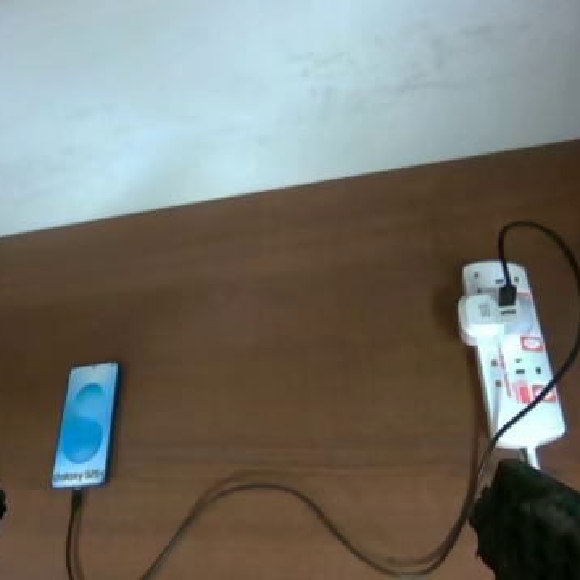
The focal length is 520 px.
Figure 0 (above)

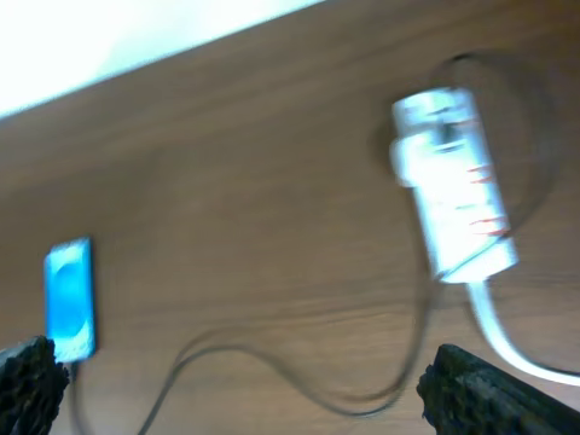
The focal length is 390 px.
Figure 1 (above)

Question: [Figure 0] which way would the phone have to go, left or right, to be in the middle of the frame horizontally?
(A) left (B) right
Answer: B

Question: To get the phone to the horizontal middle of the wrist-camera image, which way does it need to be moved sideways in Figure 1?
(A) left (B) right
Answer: B

